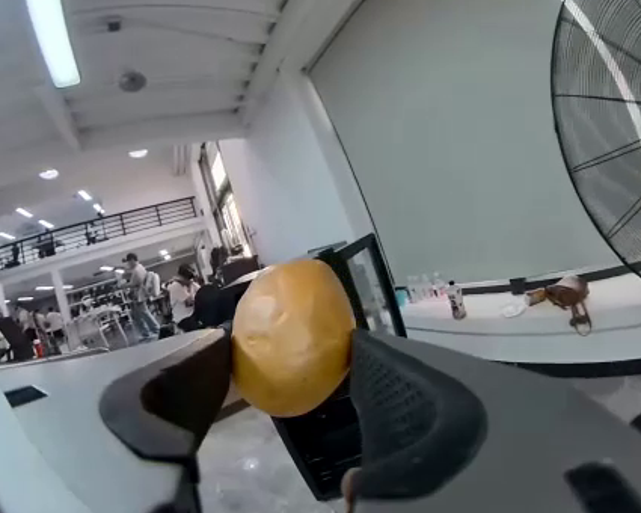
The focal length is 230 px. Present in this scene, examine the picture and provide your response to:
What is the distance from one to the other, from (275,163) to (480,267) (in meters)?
2.20

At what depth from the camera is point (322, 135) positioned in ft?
5.96

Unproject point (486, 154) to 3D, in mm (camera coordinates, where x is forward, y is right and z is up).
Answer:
(1102, 970, 537)

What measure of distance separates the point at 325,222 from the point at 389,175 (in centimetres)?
71.8

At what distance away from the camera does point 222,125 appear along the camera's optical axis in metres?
2.48

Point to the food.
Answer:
(291, 338)

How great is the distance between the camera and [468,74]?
0.95 m

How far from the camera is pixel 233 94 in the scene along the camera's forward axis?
220.3 centimetres

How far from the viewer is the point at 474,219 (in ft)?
4.29

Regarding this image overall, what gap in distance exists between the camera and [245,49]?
62.56 inches

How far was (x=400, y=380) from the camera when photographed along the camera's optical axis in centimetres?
7.5

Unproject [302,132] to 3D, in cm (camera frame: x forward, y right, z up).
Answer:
(189.2, -14.5, 113.9)

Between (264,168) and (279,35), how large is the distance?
5.010 feet

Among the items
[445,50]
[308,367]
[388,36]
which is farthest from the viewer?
[388,36]

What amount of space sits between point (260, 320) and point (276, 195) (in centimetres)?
266.8

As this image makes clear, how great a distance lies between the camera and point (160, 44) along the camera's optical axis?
1100 mm

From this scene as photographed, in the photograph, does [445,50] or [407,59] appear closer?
[445,50]

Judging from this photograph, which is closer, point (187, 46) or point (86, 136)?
point (187, 46)
